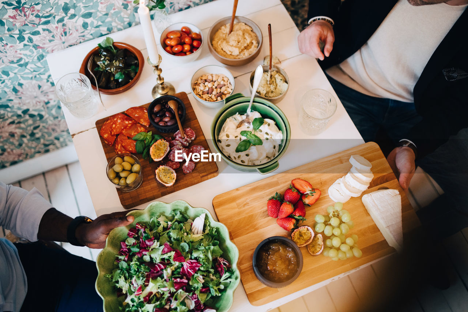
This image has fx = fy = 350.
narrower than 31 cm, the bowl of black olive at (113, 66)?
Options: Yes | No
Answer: Yes
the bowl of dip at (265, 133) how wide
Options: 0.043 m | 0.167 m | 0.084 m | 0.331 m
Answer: 0.167 m
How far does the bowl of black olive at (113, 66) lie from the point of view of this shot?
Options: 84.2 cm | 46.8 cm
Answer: 84.2 cm
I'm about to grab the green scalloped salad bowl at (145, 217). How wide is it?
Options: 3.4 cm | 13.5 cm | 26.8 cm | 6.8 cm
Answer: 26.8 cm
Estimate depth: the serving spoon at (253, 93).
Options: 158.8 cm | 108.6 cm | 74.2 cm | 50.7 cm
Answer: 74.2 cm
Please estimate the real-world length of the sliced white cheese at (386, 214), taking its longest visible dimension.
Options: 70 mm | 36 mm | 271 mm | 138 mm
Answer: 138 mm
